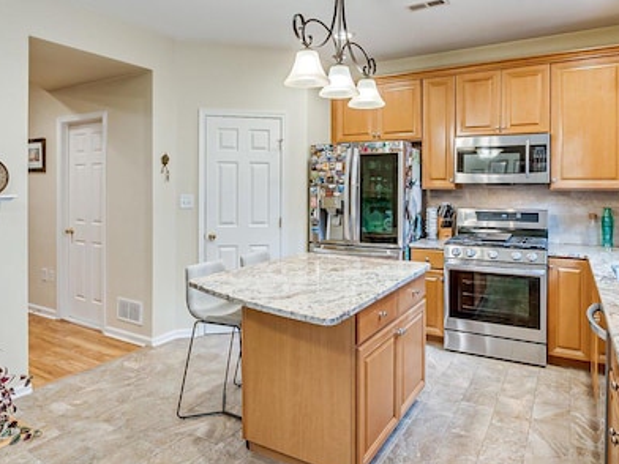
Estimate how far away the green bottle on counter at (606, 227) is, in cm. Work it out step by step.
Edges: (607, 206), (607, 248)
Real size ≈ 33.2 cm
Size in the image = 248 − 206 = 42 px
Focal length ≈ 450 px
Depth = focal length × real size ÷ size in the image = 450 × 33.2 ÷ 42 = 355.7 cm
